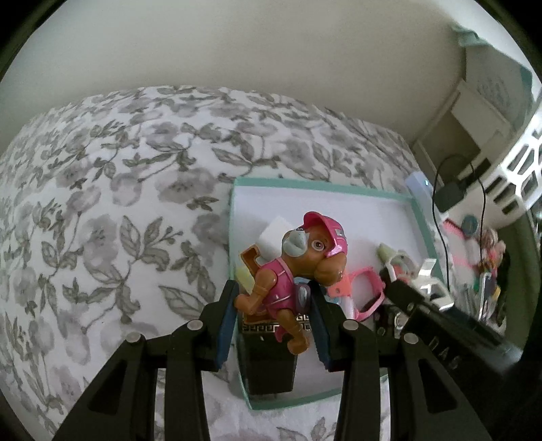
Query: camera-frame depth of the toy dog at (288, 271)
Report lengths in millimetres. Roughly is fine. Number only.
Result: 108
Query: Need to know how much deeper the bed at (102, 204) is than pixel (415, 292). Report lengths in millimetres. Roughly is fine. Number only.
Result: 82
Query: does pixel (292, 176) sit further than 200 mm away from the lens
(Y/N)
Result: Y.
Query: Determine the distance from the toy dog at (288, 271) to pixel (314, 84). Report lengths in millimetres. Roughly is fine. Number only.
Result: 487
